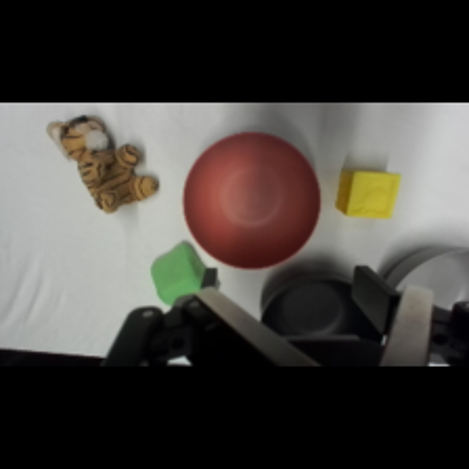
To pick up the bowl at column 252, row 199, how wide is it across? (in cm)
17.6 cm
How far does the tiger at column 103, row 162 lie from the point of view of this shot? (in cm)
31.2 cm
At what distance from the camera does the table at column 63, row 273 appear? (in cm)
44.4 cm
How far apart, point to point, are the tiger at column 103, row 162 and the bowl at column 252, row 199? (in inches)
7.9 in
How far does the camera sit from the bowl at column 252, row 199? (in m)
0.373 m
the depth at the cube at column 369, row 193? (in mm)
318 mm
